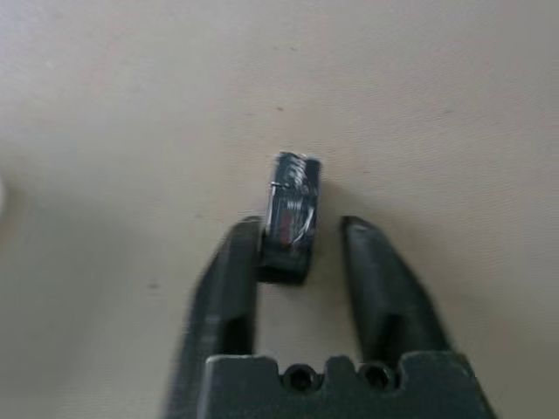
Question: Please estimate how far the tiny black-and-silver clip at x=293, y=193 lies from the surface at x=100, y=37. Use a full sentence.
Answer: The actual distance between the tiny black-and-silver clip at x=293, y=193 and the surface at x=100, y=37 is close to 11.9 centimeters.

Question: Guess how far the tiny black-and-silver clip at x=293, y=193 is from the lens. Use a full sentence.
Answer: Measured from the camera, the tiny black-and-silver clip at x=293, y=193 is 10.6 centimeters away.

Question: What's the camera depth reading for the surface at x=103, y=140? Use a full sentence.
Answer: In this image, the depth of the surface at x=103, y=140 is roughly 13.6 centimeters.

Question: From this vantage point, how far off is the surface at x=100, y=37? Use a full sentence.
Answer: Seen from the camera, the surface at x=100, y=37 lies at a depth of 15.2 centimeters.

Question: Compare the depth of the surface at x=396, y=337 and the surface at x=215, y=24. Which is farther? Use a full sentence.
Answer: Depth comparison of the surface at x=396, y=337 and the surface at x=215, y=24: the farther is the surface at x=215, y=24.

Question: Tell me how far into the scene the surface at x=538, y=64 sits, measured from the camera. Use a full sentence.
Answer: The depth of the surface at x=538, y=64 is 13.7 centimeters.

